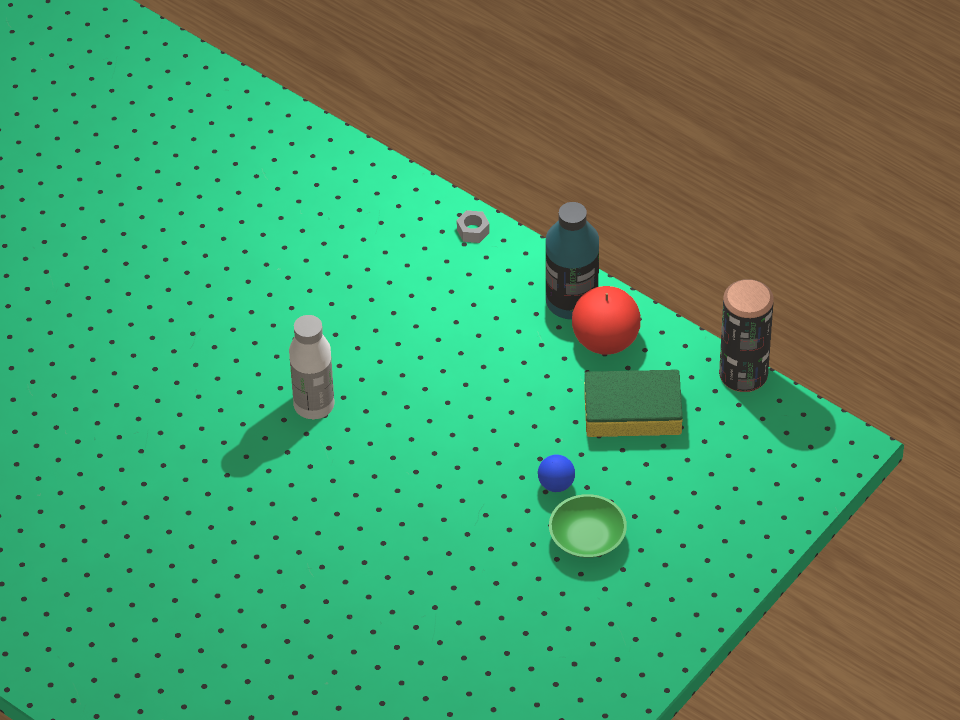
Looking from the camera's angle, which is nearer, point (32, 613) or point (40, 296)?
point (32, 613)

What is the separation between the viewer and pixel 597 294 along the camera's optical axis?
4.00 meters

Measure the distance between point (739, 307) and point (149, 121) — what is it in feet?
2.56

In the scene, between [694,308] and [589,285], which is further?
[694,308]

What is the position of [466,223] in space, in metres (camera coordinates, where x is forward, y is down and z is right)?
(4.150, -0.153, -0.015)

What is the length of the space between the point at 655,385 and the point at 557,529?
0.21 metres

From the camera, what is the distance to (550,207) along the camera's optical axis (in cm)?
521.0

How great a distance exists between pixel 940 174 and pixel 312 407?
1550mm

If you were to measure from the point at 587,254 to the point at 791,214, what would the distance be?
1.25 m

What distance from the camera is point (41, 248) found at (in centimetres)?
414.4

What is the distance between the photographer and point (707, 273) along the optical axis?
201.94 inches

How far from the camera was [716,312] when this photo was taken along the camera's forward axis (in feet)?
16.68

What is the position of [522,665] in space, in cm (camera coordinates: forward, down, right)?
(378.0, 31.2, 4.3)

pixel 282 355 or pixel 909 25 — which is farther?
pixel 909 25

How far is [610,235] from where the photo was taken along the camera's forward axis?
5176 millimetres

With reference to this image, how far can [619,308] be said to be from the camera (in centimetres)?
399.0

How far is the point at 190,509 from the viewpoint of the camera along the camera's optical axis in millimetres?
3911
